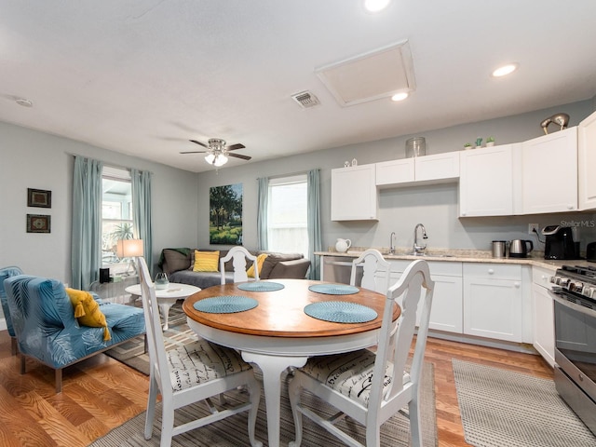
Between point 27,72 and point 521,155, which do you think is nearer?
point 27,72

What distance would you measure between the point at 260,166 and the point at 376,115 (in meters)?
2.60

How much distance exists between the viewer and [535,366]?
7.87 feet

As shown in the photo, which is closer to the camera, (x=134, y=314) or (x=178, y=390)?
(x=178, y=390)

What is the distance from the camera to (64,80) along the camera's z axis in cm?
243

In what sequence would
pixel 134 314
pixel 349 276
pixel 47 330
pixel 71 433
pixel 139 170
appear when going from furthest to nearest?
pixel 139 170 → pixel 349 276 → pixel 134 314 → pixel 47 330 → pixel 71 433

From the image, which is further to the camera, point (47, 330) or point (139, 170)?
point (139, 170)

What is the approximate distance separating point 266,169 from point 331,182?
1454 mm

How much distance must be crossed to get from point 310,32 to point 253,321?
1.93 m

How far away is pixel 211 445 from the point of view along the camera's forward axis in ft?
4.91

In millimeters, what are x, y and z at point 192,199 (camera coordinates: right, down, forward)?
(-2370, -532, 5926)

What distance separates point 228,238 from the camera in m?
5.51

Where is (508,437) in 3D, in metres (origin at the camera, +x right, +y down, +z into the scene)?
(1.24, 1.26, 1.56)

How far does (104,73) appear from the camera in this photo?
232 centimetres

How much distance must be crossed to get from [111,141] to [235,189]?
7.13 feet

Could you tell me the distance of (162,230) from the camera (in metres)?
5.24

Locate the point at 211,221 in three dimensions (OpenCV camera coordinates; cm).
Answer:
(-187, -5, 575)

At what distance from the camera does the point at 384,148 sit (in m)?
3.94

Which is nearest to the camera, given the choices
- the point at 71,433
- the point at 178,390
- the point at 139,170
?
the point at 178,390

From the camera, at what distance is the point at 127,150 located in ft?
14.5

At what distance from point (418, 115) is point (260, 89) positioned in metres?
1.89

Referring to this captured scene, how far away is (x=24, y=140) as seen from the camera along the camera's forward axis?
3.48 meters

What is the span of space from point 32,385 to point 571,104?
572cm
